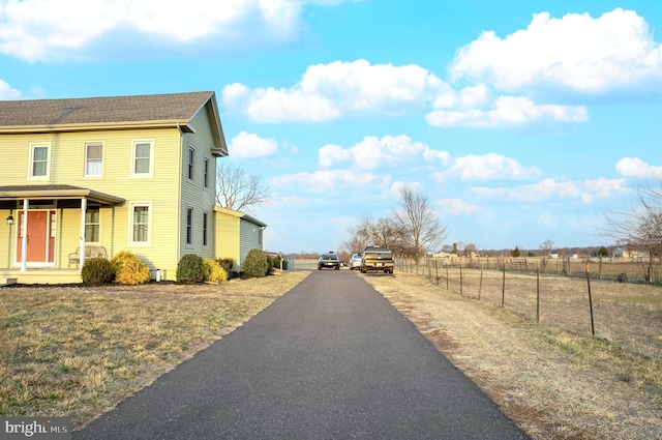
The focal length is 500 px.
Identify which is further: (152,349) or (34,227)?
(34,227)

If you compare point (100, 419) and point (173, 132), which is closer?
point (100, 419)

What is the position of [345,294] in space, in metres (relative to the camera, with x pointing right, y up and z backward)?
(0.54, -2.66, -17.83)

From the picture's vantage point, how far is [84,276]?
18.5m

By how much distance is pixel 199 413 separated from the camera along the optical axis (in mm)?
4824

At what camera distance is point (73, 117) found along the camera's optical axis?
70.2ft

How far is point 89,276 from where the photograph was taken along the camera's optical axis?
60.5 ft

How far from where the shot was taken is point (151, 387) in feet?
19.1

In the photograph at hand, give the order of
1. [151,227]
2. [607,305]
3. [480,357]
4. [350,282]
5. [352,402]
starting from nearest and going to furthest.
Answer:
[352,402] → [480,357] → [607,305] → [151,227] → [350,282]

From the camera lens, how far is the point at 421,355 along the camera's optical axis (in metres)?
7.73

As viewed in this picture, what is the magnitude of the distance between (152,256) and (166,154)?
4.25 meters

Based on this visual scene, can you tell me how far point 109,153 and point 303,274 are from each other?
1491cm

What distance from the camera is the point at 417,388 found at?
5836 millimetres

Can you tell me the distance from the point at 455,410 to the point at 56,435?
369cm

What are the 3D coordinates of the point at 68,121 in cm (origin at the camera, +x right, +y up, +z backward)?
(-1104, 414, -2097)

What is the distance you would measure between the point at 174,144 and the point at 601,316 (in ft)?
55.2

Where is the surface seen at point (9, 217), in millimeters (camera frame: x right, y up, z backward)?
(-12913, 83, -20031)

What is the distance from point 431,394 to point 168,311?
8224 millimetres

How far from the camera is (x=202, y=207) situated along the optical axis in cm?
2394

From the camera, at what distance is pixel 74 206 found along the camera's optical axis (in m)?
20.8

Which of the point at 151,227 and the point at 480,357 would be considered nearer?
the point at 480,357

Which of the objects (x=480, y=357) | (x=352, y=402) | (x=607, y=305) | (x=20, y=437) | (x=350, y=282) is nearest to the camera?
(x=20, y=437)

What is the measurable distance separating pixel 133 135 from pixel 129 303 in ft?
32.9
